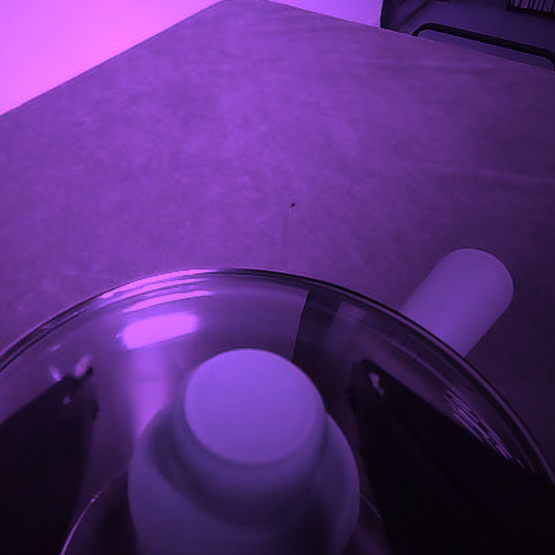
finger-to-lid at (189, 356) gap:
3 inches
